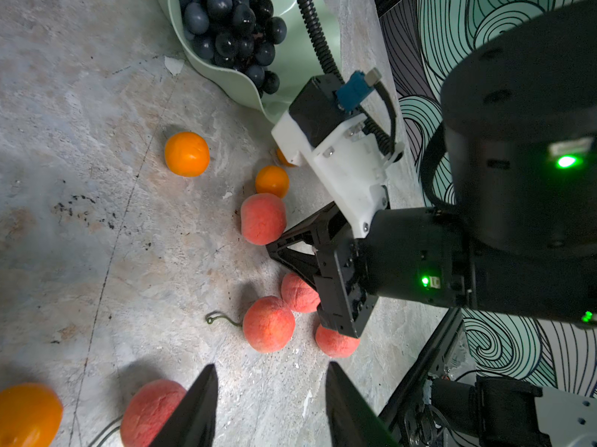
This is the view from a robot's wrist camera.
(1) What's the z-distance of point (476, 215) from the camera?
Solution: 10.8 cm
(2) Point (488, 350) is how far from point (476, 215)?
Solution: 72.3 cm
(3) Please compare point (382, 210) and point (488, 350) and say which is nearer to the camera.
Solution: point (382, 210)
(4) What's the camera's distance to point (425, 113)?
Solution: 66.7 cm
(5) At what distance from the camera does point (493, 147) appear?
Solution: 8.4 cm
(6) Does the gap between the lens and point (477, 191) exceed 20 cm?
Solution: no
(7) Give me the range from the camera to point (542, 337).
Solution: 58.7 cm
